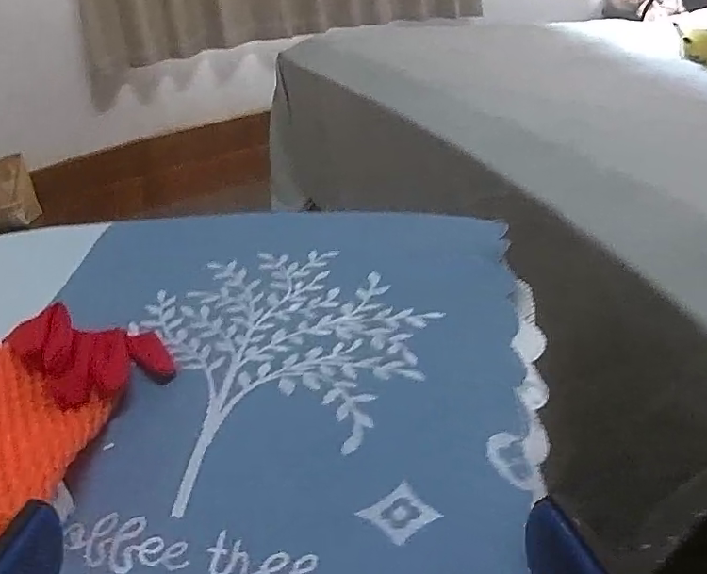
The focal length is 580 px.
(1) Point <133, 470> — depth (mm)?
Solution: Around 249 millimetres.
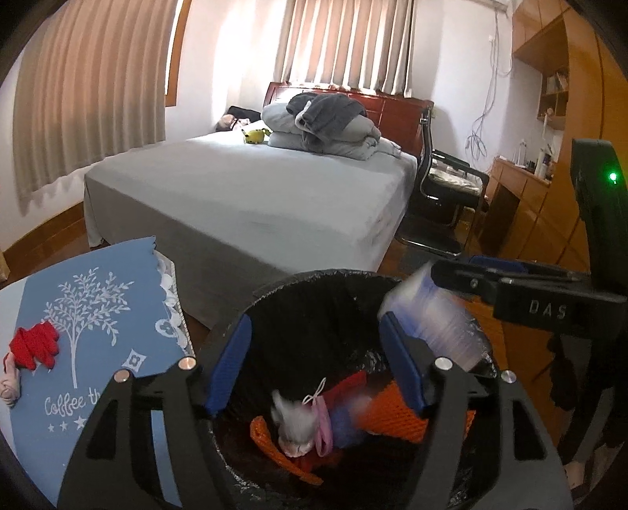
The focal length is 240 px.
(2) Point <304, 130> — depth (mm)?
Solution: Around 1281 millimetres.
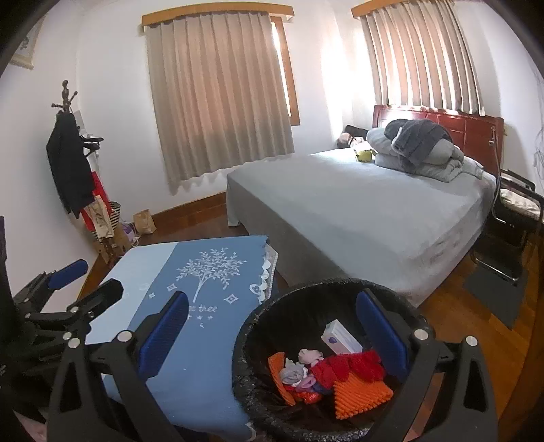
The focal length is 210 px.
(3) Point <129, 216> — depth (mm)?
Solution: Around 2033 millimetres.
